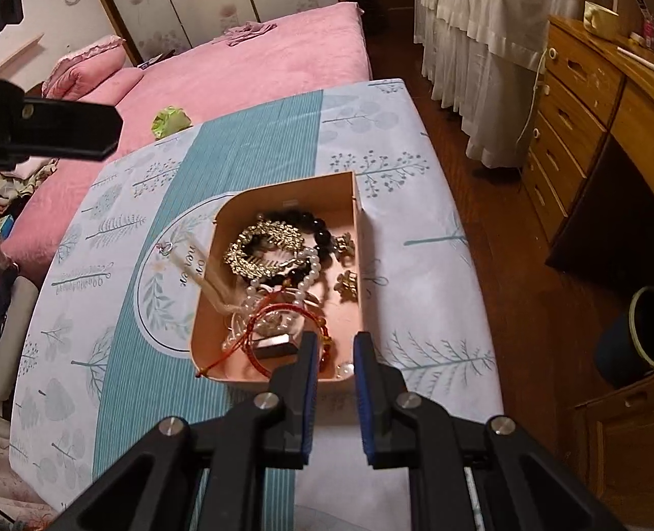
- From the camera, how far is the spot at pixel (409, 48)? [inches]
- 78.6 inches.
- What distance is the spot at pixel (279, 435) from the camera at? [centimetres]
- 7.1 centimetres.
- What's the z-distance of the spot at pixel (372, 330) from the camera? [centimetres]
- 23.6 centimetres.
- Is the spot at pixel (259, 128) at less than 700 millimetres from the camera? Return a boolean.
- True
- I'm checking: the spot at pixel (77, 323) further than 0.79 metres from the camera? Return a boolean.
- False
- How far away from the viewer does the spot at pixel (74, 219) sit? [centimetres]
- 47.4 centimetres.
